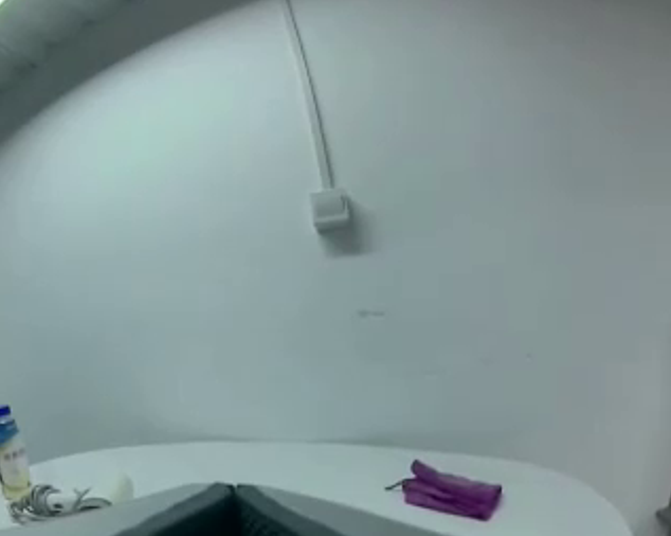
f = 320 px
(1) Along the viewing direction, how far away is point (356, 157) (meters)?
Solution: 0.875
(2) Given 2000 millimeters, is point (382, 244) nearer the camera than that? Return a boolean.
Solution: True
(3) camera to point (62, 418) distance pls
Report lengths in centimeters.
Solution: 81.8
